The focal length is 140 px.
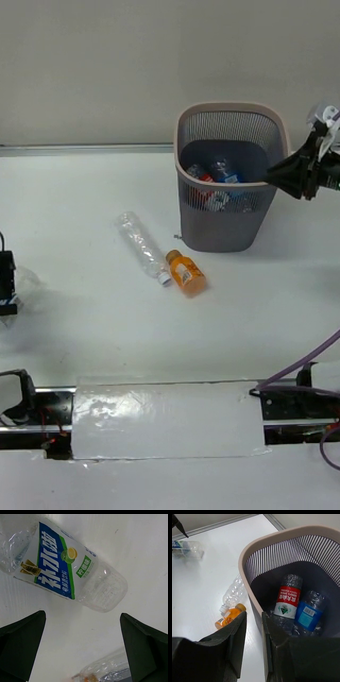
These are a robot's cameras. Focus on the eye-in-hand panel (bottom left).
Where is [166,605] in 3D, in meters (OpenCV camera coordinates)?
(0.216, 0.021, 0.351)

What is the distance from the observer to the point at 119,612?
12.00 inches

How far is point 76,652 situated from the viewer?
1.118 ft

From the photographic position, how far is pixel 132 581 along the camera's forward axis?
0.264 meters

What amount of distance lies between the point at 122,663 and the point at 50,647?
23.7cm

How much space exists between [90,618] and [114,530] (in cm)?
16.8

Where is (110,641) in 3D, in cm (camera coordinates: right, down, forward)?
(7.0, 11.5, 36.2)

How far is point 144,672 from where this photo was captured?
3.25 inches

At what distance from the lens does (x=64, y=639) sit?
301mm

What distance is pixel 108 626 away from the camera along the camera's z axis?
0.321 m

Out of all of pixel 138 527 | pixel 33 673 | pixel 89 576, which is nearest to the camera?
pixel 89 576

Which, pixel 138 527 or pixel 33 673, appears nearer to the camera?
pixel 138 527

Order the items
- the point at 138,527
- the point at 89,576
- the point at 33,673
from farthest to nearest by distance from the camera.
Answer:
the point at 33,673 > the point at 138,527 > the point at 89,576

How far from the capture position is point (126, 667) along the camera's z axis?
1.340 ft

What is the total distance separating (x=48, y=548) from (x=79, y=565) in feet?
0.113

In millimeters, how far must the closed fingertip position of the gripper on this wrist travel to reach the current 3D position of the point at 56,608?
106

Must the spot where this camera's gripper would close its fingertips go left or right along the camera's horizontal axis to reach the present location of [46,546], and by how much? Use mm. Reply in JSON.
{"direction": "left", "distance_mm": 30}

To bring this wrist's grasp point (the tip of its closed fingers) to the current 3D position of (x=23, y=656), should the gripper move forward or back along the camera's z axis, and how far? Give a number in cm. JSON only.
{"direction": "back", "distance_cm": 4.7}

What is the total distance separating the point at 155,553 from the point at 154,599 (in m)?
0.121

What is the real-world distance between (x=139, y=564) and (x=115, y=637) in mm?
200

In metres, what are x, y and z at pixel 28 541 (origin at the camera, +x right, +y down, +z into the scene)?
(-0.046, -0.047, 0.114)

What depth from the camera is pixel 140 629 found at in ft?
0.304

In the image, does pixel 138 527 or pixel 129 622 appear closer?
pixel 129 622

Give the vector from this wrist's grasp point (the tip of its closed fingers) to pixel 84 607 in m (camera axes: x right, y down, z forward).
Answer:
(0.003, -0.001, 0.113)

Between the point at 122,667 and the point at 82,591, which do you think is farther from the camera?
the point at 122,667

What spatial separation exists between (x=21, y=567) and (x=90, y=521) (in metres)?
0.114

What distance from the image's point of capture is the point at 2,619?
22.4 centimetres
